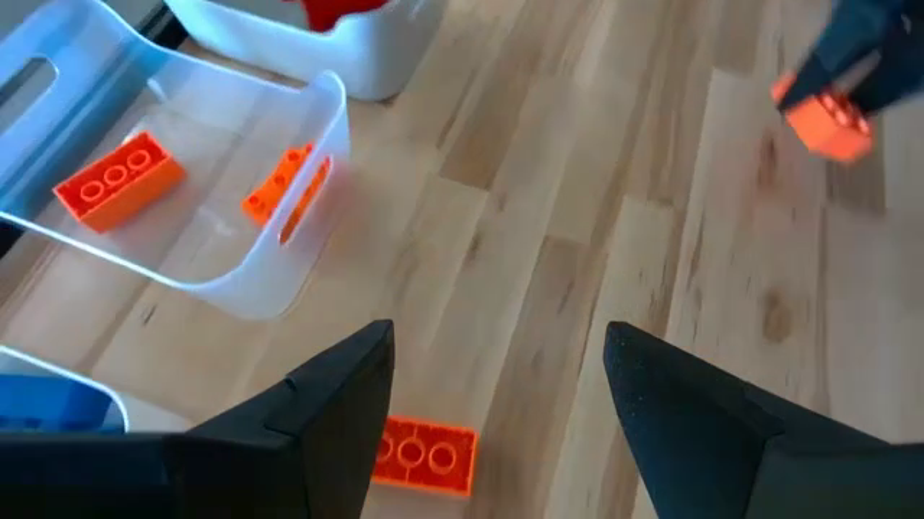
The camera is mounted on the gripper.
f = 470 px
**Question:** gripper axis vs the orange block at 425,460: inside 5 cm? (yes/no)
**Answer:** No

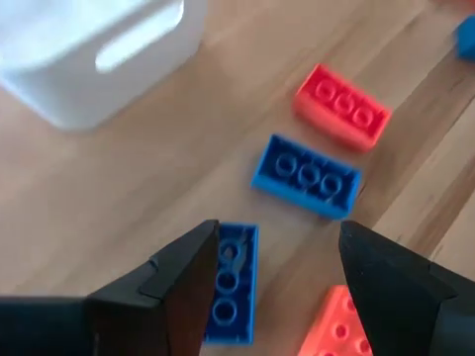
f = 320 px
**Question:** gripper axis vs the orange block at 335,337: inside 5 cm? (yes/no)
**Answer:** No

